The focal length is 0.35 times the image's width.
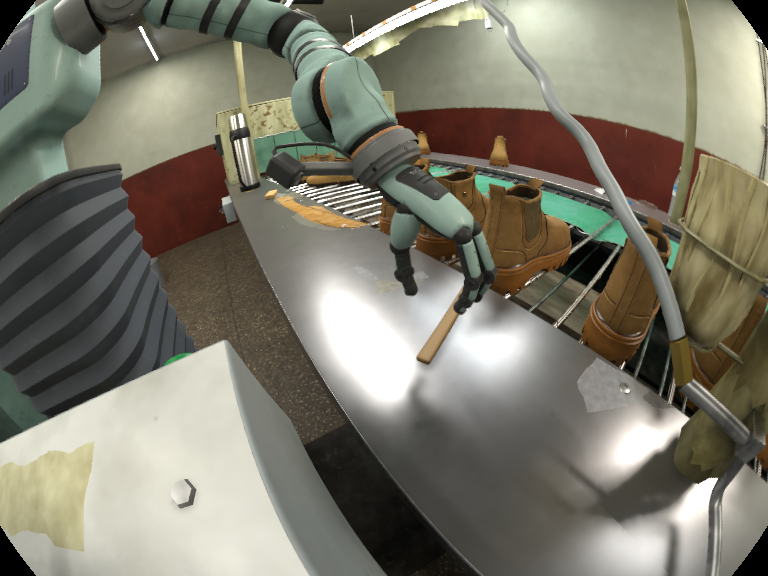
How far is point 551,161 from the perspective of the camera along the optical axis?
2.061m

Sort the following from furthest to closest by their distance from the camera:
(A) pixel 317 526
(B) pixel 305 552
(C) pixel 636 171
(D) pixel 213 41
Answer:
(D) pixel 213 41 → (C) pixel 636 171 → (A) pixel 317 526 → (B) pixel 305 552

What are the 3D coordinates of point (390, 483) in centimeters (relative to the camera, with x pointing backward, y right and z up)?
(-19.2, 0.6, -16.8)

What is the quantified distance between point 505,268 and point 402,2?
3.723 meters

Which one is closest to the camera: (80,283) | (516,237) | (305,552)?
(305,552)

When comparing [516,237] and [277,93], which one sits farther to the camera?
[277,93]

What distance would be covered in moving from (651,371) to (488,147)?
2793mm

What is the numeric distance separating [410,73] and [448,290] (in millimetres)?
3944

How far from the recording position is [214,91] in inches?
95.10

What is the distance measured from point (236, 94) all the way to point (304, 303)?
153.33 inches

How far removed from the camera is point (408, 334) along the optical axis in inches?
12.34

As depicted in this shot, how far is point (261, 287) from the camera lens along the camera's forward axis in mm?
1904

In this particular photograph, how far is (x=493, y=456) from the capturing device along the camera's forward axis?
0.180 meters

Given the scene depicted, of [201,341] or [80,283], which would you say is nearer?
[80,283]

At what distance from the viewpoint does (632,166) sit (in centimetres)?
140.0

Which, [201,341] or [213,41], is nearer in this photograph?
[201,341]

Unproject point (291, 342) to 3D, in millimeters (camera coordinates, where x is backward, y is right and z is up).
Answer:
(-1398, -501, -295)

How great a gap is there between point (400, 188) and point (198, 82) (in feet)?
13.376

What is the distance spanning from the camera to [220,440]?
0.241 feet

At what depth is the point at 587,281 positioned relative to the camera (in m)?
0.944

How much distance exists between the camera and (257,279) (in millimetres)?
2012

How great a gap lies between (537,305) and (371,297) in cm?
44.5

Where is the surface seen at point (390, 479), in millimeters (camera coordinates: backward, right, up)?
(-180, 5, -153)
